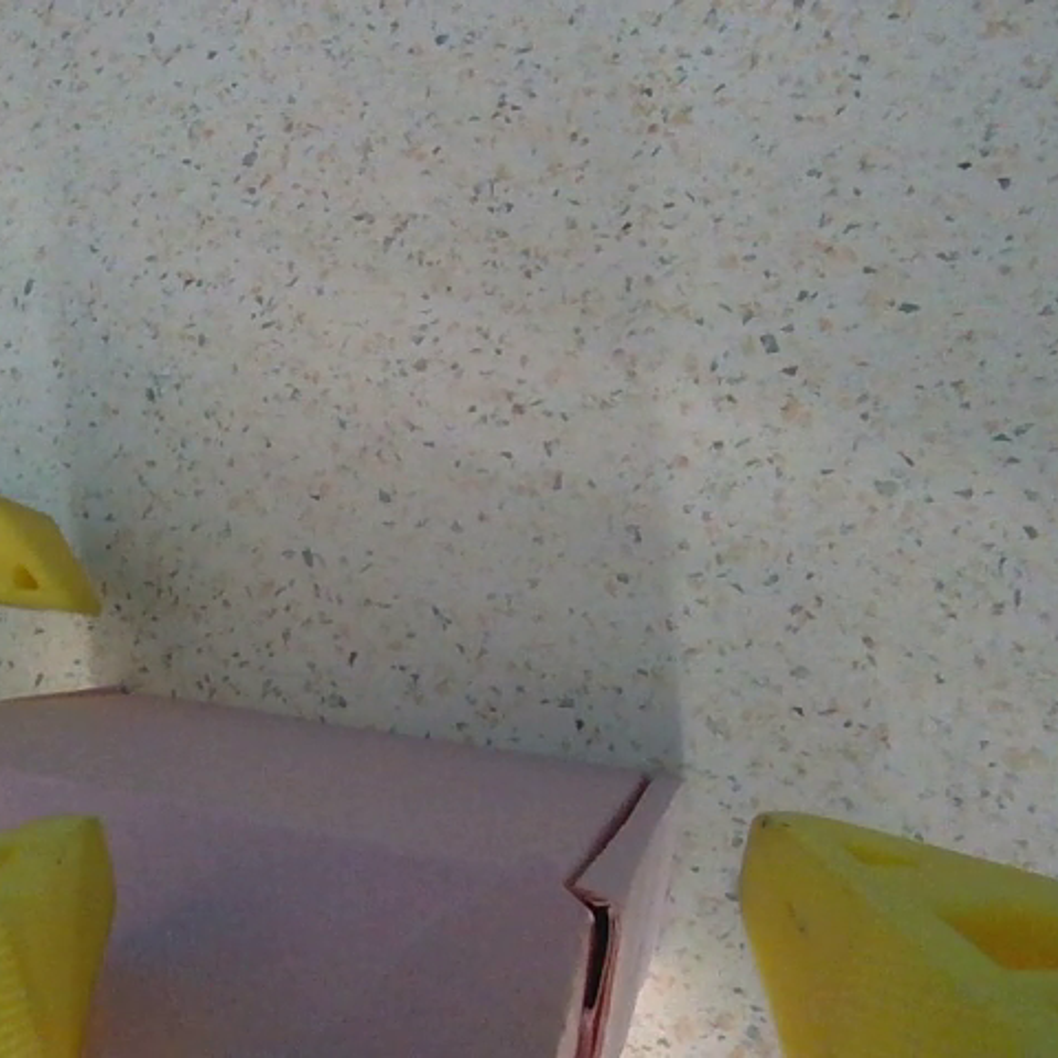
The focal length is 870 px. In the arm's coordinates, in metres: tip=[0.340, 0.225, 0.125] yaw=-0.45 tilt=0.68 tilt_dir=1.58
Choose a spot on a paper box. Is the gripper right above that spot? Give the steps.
Paper box: at (336, 891)
Spot straight below the gripper: (493, 814)
Offset right in the image ≈ -0.014 m
Offset up in the image ≈ -0.007 m
Image right, in the arm's axes = (cos(yaw), sin(yaw)) = (cos(-0.45), sin(-0.45)) = (0.900, -0.435)
Image up, in the arm's axes = (-sin(yaw), cos(yaw)) = (0.435, 0.900)
Move = offset right · image right + offset up · image up = -0.014 · (0.900, -0.435) + (-0.007) · (0.435, 0.900) = (-0.016, 0.000) m
Goal = tip + move = (0.340, 0.225) + (-0.016, 0.000) = (0.324, 0.225) m
Distance to move = √((-0.016)² + 0.000²) = 0.016 m
Lined up (within 0.02 m)? 0.016 < 0.02, so yes
